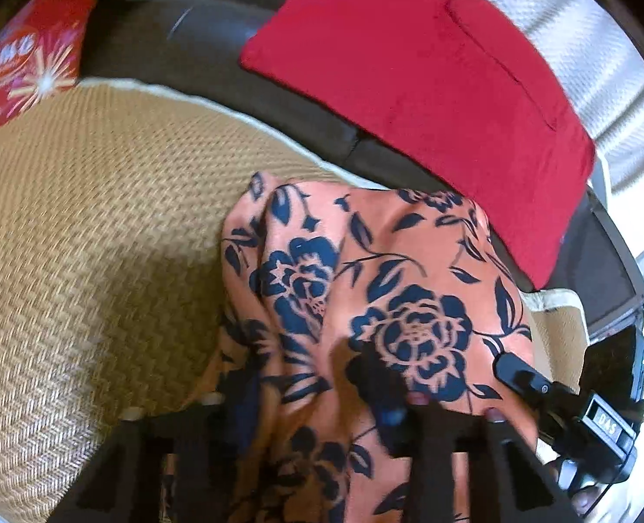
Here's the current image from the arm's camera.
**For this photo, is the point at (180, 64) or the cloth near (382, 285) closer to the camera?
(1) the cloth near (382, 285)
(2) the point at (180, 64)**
(1)

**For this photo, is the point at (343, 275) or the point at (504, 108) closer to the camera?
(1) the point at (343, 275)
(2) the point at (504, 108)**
(1)

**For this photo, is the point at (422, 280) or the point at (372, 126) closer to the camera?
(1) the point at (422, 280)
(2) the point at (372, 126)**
(1)

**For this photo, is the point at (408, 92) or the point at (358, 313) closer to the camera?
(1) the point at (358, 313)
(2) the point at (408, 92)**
(1)

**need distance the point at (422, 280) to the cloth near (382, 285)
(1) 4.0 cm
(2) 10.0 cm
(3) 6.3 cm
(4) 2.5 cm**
(4)

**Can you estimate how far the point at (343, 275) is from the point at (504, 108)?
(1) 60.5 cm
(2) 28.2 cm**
(1)

